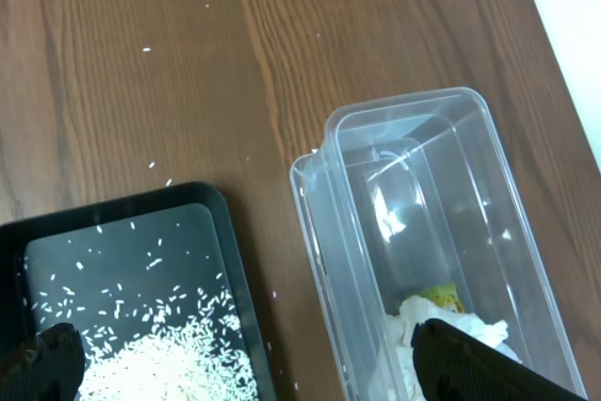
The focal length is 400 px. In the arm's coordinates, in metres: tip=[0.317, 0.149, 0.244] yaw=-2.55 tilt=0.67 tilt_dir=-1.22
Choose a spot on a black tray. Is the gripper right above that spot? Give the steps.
Black tray: at (33, 249)
Spot straight below the gripper: (186, 297)
Error right in the picture ≈ -0.126 m
Error up in the picture ≈ 0.039 m
Picture right, in the arm's axes = (cos(yaw), sin(yaw)) = (cos(-2.55), sin(-2.55)) = (-0.830, -0.558)
Picture up, in the arm's axes = (-sin(yaw), cos(yaw)) = (0.558, -0.830)
Move = error right × picture right + error up × picture up = -0.126 × (-0.830, -0.558) + 0.039 × (0.558, -0.830) = (0.126, 0.038) m
Target = tip + move = (0.317, 0.149) + (0.126, 0.038) = (0.443, 0.187) m
Length of the move = √(0.126² + 0.038²) = 0.132 m
Lined up (within 0.02 m)? 0.132 ≥ 0.02, so no
